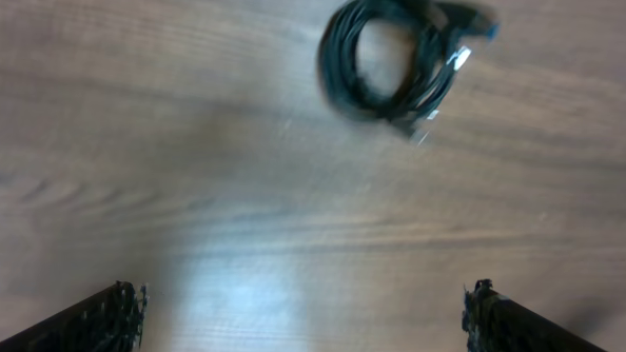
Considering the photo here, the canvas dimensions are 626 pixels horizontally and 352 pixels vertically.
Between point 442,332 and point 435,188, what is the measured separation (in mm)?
176

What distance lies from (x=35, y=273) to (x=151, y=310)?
11.0cm

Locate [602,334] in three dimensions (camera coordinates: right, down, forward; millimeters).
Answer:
(355, 195, 419)

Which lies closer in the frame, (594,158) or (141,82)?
(141,82)

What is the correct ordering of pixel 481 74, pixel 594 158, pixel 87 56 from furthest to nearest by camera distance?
pixel 594 158
pixel 481 74
pixel 87 56

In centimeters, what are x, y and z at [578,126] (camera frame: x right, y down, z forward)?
(26.4, -4.9, 34.3)

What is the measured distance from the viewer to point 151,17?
0.893 ft

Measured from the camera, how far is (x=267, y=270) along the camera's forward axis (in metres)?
0.34

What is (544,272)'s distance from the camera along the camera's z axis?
0.38m

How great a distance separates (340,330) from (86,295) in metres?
0.26

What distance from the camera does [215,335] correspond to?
1.162 ft

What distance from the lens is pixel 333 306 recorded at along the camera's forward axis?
362 mm

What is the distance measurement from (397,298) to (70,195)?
33.7 cm

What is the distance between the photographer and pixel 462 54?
0.31 meters

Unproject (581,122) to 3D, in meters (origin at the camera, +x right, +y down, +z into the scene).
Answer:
(0.267, -0.053, 0.343)

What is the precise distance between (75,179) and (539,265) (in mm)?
479

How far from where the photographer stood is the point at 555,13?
0.31 m

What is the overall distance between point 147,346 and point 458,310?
0.34m

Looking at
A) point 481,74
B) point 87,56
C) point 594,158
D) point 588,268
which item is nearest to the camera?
point 87,56

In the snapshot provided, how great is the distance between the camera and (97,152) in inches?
11.54

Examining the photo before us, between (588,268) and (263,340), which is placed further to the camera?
(588,268)

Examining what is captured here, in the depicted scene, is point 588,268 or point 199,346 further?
point 588,268

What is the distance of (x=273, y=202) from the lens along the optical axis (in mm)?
325
